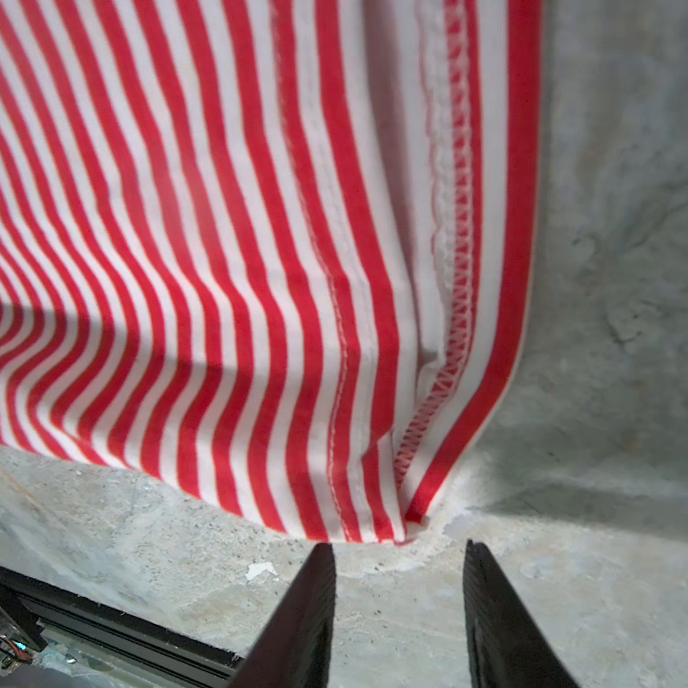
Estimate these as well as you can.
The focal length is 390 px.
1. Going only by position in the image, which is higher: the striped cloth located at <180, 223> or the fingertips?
the striped cloth located at <180, 223>
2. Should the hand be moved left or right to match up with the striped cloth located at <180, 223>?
left
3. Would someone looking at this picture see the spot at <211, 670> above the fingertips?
no
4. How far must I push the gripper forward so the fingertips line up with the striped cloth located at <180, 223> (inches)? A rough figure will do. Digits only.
1
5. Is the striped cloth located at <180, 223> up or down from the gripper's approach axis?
up
